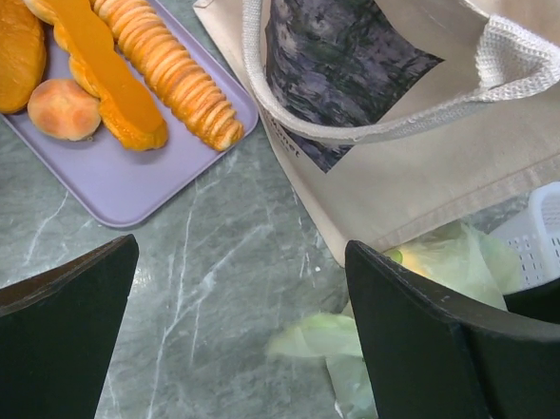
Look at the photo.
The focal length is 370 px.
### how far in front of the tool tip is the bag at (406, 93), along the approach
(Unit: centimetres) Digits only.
13.2

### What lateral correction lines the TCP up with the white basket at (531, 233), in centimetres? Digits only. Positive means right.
+29.0

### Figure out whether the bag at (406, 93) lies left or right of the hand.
right

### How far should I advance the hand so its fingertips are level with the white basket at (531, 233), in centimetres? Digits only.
14.0

